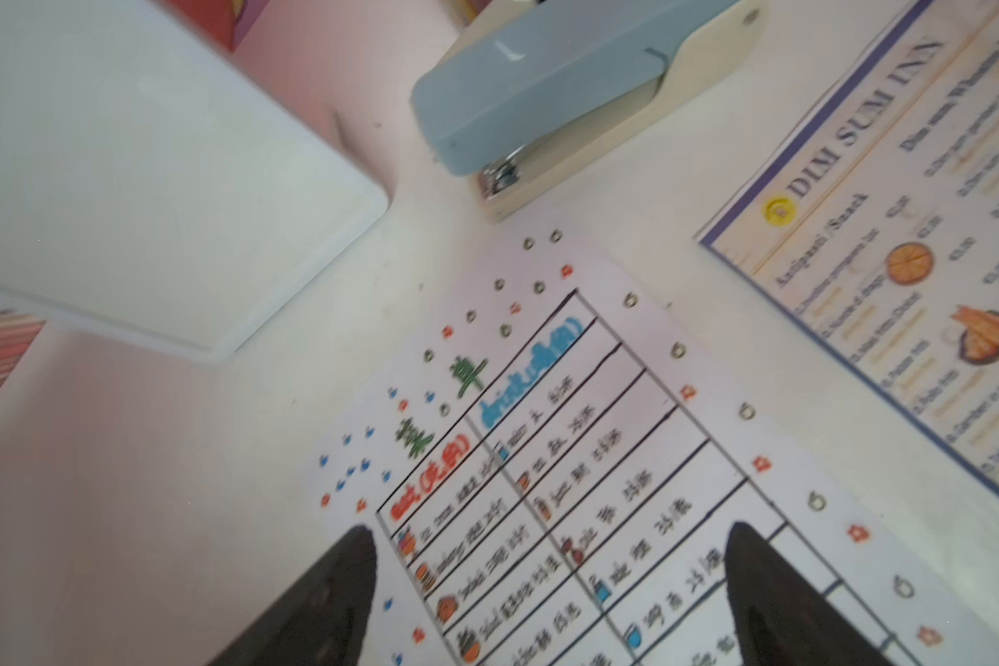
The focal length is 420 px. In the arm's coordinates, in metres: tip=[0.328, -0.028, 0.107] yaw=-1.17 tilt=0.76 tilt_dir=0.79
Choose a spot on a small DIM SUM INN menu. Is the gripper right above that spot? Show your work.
Small DIM SUM INN menu: pixel (986, 297)
Going straight down, the gripper lands at: (630, 484)
Offset right in the image ~ 0.132 m
Offset up in the image ~ 0.067 m
Image right, in the arm's axes = (cos(yaw), sin(yaw)) = (cos(-1.17), sin(-1.17)) = (0.390, -0.921)
Image up, in the arm's axes = (-sin(yaw), cos(yaw)) = (0.921, 0.390)
Move = offset right * image right + offset up * image up = 0.132 * (0.390, -0.921) + 0.067 * (0.921, 0.390) = (0.113, -0.095) m
New position = tip + move = (0.328, -0.028) + (0.113, -0.095) = (0.441, -0.123) m
Distance to move = sqrt(0.113**2 + (-0.095)**2) = 0.148 m
Lined up (within 0.02 m)? 0.148 >= 0.02, so no
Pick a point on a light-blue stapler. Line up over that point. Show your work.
Light-blue stapler: pixel (577, 76)
Going straight down, the gripper lands at: (630, 484)
Offset right in the image ~ -0.008 m
Offset up in the image ~ 0.155 m
Image right, in the arm's axes = (cos(yaw), sin(yaw)) = (cos(-1.17), sin(-1.17)) = (0.390, -0.921)
Image up, in the arm's axes = (-sin(yaw), cos(yaw)) = (0.921, 0.390)
Move = offset right * image right + offset up * image up = -0.008 * (0.390, -0.921) + 0.155 * (0.921, 0.390) = (0.140, 0.068) m
New position = tip + move = (0.328, -0.028) + (0.140, 0.068) = (0.468, 0.040) m
Distance to move = sqrt(0.140**2 + 0.068**2) = 0.156 m
Lined up before the move (within 0.02 m)? 0.156 >= 0.02, so no
